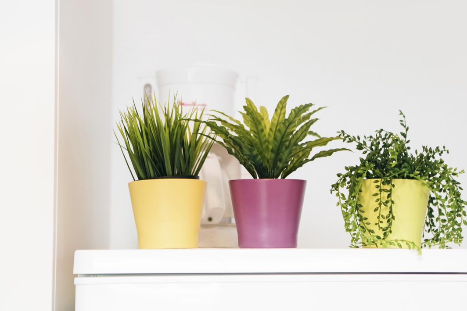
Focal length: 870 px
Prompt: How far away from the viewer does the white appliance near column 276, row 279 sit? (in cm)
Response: Maybe 113.5 cm.

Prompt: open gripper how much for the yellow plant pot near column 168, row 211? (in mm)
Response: 97 mm, roughly.

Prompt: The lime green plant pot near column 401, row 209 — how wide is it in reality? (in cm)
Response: 10.7 cm or so.

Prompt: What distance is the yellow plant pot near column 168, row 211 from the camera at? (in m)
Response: It's about 1.202 m away.

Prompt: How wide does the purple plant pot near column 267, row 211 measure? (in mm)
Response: Just about 99 mm.

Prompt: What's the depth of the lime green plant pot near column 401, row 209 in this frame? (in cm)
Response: The depth is 123.5 cm.

